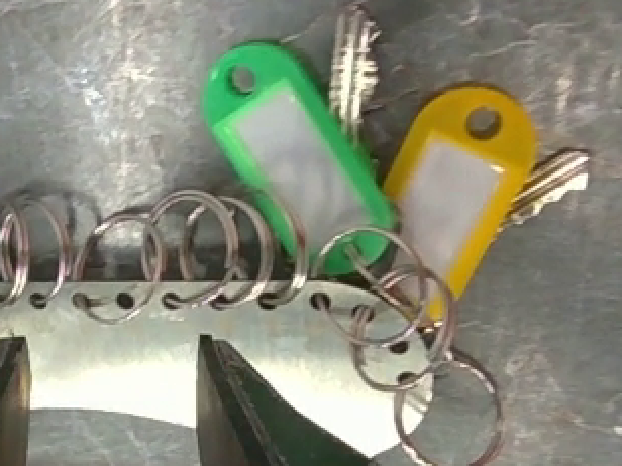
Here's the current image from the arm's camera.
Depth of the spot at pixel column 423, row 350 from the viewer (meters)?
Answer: around 0.179 m
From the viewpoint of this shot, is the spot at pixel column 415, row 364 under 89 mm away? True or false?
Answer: false
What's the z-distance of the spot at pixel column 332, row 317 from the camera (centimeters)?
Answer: around 17.8 cm
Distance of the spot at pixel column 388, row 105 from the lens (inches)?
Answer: around 6.7 in
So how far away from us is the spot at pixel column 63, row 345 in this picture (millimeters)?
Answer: around 187 mm
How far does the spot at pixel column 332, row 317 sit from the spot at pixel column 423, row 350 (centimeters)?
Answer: around 1.9 cm
